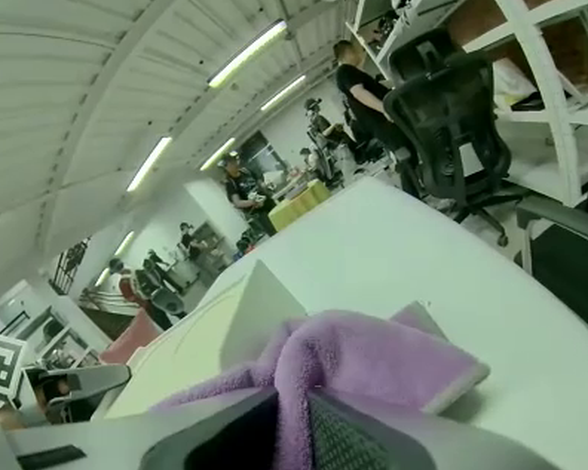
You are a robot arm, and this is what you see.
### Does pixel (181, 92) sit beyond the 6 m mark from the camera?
no

